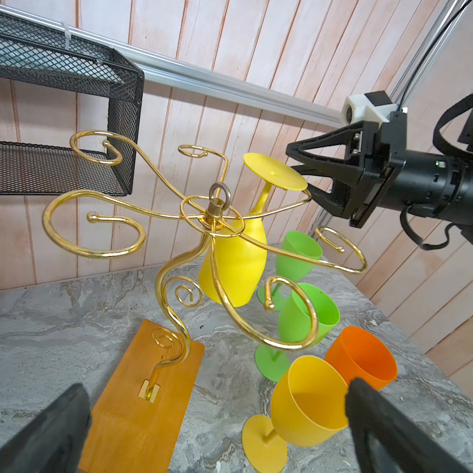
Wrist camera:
Is the separation between the yellow disc at (270,170) and the tool tip below 300 mm?
[a] Yes [b] No
Answer: a
